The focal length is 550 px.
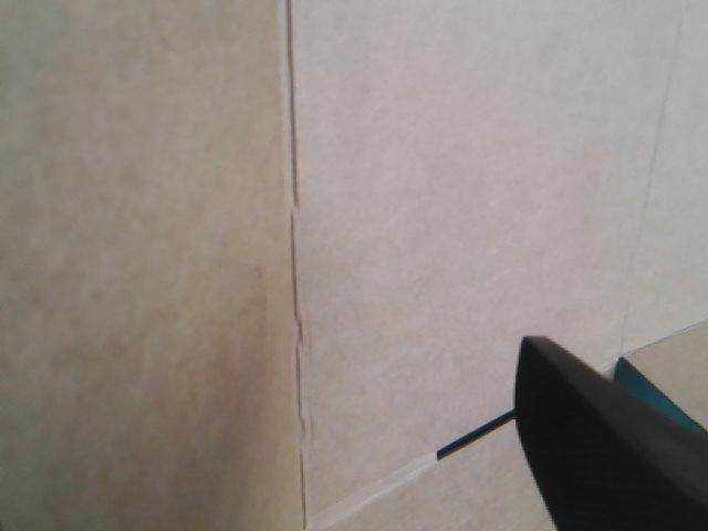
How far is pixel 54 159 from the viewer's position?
119mm

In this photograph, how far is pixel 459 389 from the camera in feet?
0.741

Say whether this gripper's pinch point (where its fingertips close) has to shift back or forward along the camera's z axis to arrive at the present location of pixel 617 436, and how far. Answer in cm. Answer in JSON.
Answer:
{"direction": "back", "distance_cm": 4.1}

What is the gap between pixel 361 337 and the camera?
18.6 centimetres

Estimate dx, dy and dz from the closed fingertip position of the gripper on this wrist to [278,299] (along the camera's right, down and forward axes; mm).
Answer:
(-23, -13, 42)

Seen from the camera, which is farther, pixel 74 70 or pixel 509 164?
pixel 509 164

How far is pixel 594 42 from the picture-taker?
215mm

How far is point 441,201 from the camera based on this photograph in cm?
19.1

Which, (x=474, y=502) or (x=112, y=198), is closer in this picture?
(x=112, y=198)

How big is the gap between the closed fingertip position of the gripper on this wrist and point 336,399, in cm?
7.1

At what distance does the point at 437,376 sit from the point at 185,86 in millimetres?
144

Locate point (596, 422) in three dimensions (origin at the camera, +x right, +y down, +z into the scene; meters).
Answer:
(0.038, 0.028, 0.085)

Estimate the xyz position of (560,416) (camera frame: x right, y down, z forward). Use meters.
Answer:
(0.037, 0.031, 0.097)

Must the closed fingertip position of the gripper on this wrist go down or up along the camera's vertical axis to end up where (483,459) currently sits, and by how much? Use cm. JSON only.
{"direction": "down", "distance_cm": 7.0}

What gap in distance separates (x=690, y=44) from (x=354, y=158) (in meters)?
0.193

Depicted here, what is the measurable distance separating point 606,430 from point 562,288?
178 millimetres

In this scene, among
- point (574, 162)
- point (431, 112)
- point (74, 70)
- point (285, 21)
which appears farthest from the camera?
point (574, 162)

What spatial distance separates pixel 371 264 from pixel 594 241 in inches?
5.13

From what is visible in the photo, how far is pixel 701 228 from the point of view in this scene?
0.318m

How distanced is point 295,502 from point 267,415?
0.039 metres

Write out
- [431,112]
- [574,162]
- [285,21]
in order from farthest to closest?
[574,162] > [431,112] > [285,21]

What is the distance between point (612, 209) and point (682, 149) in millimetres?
60

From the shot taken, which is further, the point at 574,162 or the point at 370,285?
the point at 574,162

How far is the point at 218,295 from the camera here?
0.151 meters

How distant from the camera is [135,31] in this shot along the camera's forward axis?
122mm

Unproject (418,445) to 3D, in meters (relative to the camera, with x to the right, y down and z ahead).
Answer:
(0.028, 0.083, 0.220)

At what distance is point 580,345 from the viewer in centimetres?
27.4
